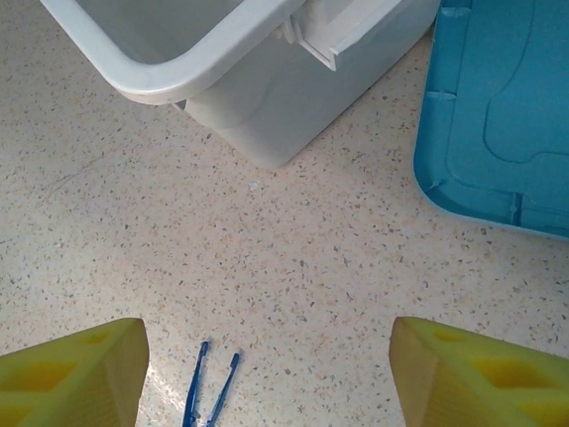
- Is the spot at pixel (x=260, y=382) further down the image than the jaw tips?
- Yep.
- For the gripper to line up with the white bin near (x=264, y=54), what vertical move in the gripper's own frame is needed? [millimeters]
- In the gripper's frame, the white bin near (x=264, y=54) sits relative to its pointing line, up or down, at 51 millimetres up.
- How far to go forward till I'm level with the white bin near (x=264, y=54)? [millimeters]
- Along the tool axis, the white bin near (x=264, y=54) sits beyond the tool tip by 112 millimetres.
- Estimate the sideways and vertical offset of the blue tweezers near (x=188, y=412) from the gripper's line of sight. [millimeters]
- The end effector points straight at the blue tweezers near (x=188, y=412) after shifting 53 millimetres to the left and 184 millimetres down.
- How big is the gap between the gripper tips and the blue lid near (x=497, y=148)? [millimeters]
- Distance from the claw tips to the blue lid near (x=497, y=148) is estimated at 242 millimetres.
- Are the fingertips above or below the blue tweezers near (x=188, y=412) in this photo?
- In the photo, the fingertips are above the blue tweezers near (x=188, y=412).
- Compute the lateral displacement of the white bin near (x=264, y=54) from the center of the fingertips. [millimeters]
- The lateral offset of the white bin near (x=264, y=54) from the gripper fingertips is 1 millimetre to the left.
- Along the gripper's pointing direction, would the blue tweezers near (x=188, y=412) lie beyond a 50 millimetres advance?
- yep
